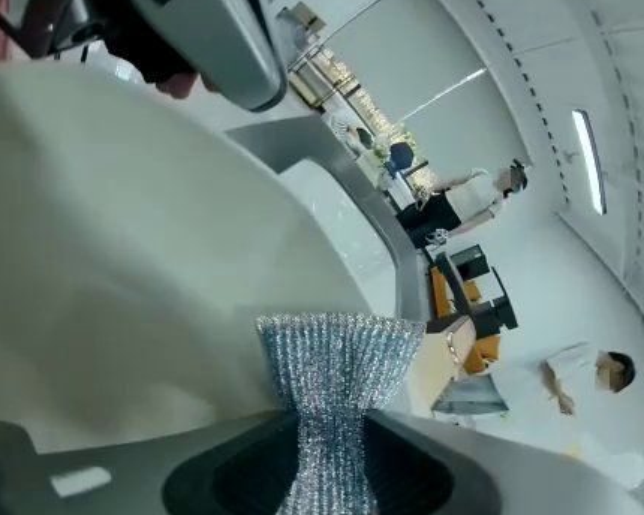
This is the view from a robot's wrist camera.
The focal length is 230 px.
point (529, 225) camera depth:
11 ft
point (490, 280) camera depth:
11 ft
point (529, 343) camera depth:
7 ft
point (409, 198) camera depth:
13 ft
